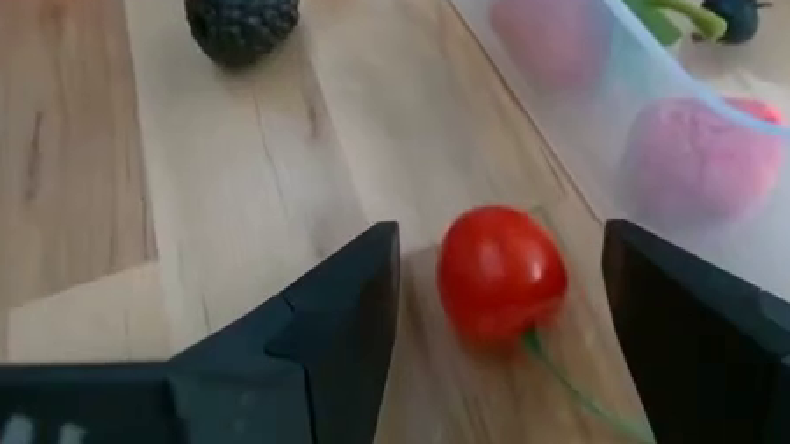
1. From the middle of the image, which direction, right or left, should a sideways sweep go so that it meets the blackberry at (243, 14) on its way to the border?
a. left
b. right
a
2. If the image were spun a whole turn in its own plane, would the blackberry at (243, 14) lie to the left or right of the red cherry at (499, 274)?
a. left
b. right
a
